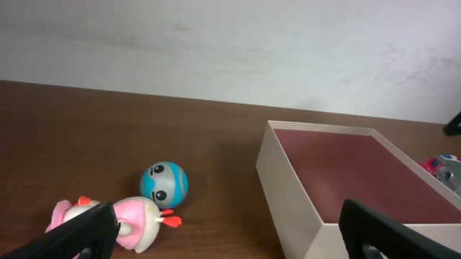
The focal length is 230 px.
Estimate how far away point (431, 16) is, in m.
0.58
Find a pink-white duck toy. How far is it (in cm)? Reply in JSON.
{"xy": [138, 213], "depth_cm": 23.3}
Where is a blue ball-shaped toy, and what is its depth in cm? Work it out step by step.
Location: (163, 185)
Edges: (146, 170), (184, 197)
Size in pixels = sqrt((184 - 146)**2 + (197 - 170)**2) = 47 px
True size ~ 5.6 cm
Distance from the camera = focal length * true size / size in pixels = 230 * 5.6 / 47 = 27.4 cm
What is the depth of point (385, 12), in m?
0.56
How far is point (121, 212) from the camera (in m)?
0.23
